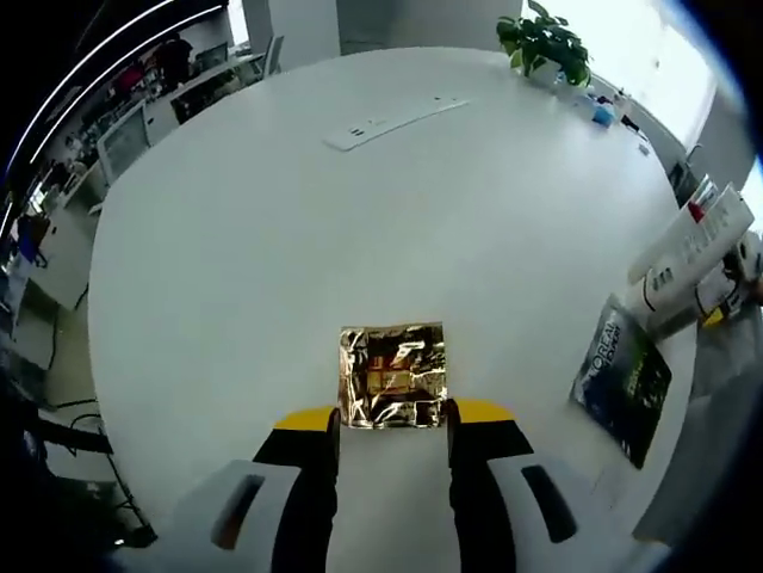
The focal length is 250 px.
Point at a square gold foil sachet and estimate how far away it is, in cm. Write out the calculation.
Position in the image: (394, 377)
Opposite edges: (339, 377), (447, 374)
Apparent size = √((447 - 339)² + (377 - 374)²) = 108 px
Real size ≈ 5.8 cm
Depth = focal length · real size / apparent size = 250 · 5.8 / 108 = 13.4 cm
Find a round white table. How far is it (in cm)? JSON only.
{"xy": [298, 239], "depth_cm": 20.7}
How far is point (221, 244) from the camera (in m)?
0.207
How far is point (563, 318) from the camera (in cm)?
17.1
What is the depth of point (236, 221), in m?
0.220
